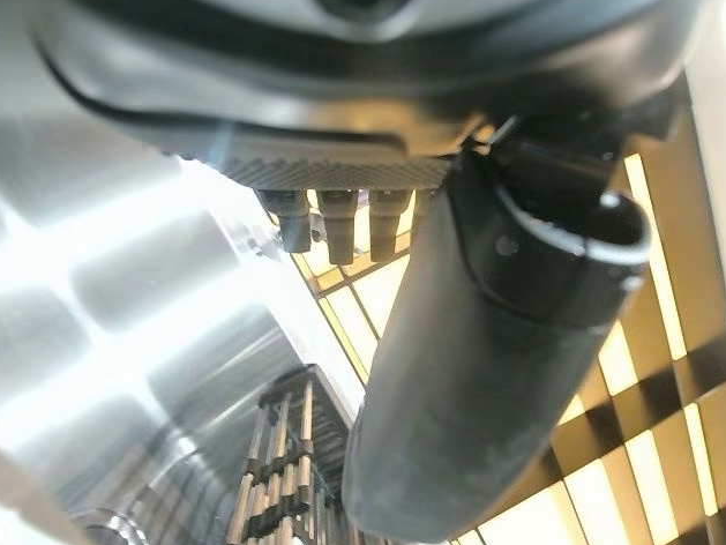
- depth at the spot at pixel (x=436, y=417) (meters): 0.06
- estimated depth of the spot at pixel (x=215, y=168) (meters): 0.08
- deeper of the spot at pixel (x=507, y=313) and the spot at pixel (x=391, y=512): spot at pixel (x=391, y=512)
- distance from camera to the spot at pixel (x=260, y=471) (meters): 0.34
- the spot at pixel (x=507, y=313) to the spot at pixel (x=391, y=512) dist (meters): 0.06
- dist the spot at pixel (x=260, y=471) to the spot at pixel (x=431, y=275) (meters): 0.36
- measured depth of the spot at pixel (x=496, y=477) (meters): 0.07
